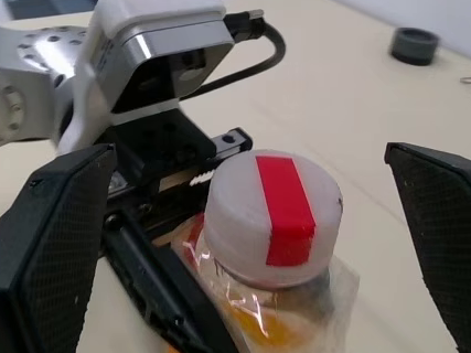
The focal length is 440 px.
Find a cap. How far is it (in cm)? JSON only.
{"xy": [273, 209], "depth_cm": 11.3}
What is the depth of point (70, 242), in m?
0.073
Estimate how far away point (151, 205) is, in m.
0.182
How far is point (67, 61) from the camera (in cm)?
22.1
